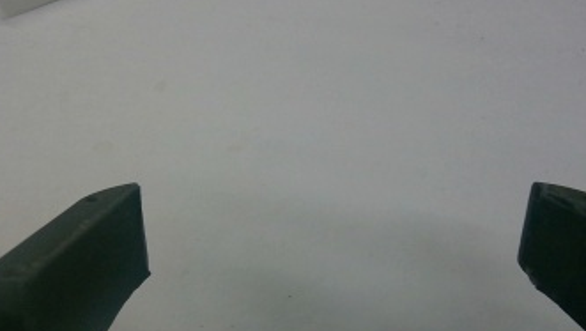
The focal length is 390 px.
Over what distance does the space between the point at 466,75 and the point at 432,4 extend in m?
0.071

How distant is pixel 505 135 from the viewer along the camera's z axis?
0.178 m

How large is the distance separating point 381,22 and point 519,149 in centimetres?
11.3

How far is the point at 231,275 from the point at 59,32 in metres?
0.190

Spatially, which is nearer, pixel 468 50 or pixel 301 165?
pixel 301 165

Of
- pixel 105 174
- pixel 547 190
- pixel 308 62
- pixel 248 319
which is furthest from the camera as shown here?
pixel 308 62

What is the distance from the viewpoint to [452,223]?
0.488 ft

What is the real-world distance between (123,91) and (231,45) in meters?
0.064

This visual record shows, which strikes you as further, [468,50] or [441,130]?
[468,50]

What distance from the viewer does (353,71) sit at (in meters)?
0.206

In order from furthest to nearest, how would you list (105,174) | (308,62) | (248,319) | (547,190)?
(308,62)
(105,174)
(248,319)
(547,190)

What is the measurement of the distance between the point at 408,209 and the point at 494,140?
0.060 m

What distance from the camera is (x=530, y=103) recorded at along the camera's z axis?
0.192 meters

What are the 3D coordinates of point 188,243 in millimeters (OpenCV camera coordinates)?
(-39, 29, 143)

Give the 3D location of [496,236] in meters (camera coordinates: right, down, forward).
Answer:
(0.078, 0.027, 0.146)

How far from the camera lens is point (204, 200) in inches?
6.10

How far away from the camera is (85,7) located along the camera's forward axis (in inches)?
9.66

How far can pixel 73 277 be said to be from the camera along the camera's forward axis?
0.066 metres

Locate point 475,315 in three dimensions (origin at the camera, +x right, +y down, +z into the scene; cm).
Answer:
(6.1, 5.0, 12.7)

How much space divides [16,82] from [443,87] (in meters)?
0.222

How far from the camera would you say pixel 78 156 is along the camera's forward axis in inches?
6.65

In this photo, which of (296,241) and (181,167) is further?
(181,167)

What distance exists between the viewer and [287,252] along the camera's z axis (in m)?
0.141
